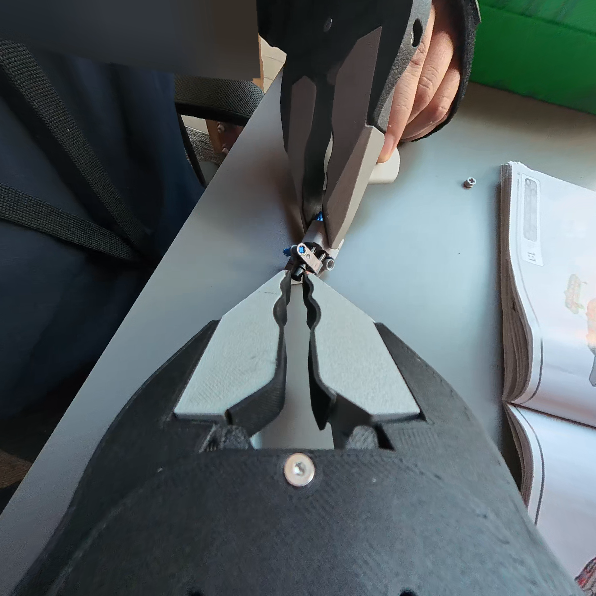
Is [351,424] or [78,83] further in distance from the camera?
[78,83]

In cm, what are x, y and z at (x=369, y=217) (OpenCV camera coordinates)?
(5.4, -6.1, 18.9)

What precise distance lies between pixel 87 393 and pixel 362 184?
0.616 feet

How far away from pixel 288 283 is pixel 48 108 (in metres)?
0.142

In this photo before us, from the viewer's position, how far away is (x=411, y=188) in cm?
20.1

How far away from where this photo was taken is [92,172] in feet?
0.479

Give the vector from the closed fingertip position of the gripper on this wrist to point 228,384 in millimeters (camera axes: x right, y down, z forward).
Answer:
(-19, 39, -82)

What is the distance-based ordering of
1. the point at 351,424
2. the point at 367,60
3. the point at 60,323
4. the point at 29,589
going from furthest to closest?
the point at 60,323 → the point at 367,60 → the point at 351,424 → the point at 29,589

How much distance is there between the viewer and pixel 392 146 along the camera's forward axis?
0.145 m

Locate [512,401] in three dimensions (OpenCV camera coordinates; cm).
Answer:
(12.8, 6.2, 14.9)

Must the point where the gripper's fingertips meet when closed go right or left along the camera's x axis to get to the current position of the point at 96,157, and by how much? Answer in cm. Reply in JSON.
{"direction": "left", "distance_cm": 12.0}

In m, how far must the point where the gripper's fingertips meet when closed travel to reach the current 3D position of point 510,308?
0.146

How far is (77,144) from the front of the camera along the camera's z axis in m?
0.135

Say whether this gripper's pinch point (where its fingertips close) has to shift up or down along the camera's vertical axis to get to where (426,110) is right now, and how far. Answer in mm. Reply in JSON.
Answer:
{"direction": "up", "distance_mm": 109}

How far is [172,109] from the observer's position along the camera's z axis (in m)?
0.206

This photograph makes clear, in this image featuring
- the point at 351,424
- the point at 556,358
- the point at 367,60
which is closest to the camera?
the point at 351,424

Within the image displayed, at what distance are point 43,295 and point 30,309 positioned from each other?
10 mm

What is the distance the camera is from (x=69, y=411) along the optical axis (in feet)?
0.431

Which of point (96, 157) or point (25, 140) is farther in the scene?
point (96, 157)

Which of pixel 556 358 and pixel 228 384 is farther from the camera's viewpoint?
pixel 556 358

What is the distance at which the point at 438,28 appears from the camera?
14.0 centimetres

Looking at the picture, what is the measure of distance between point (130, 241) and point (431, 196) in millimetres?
235

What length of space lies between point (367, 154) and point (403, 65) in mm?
37

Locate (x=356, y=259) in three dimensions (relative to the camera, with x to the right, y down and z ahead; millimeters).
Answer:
(41, -27, 176)

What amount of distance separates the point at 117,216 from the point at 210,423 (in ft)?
0.560

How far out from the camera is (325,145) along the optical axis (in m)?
0.161

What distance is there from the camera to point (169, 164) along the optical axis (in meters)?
0.211
